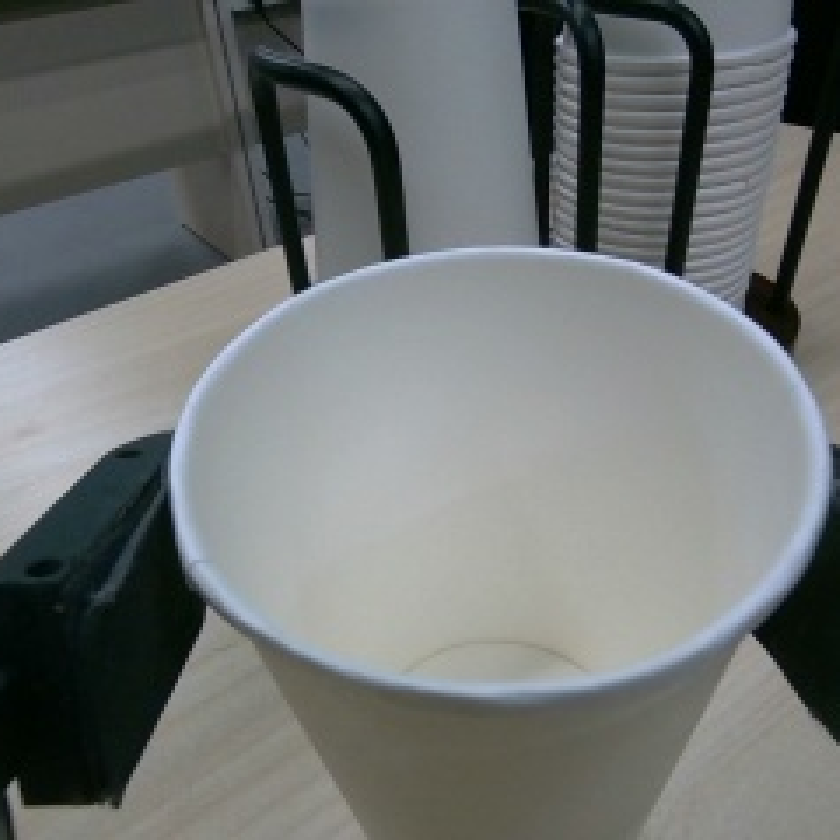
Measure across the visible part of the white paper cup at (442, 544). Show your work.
True span ≈ 5.4 cm
Edge pixels: (180, 544), (813, 544)
Span in pixels = 813 − 180 = 633 px
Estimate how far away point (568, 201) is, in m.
0.268
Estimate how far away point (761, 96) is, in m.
0.232
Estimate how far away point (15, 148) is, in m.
1.400
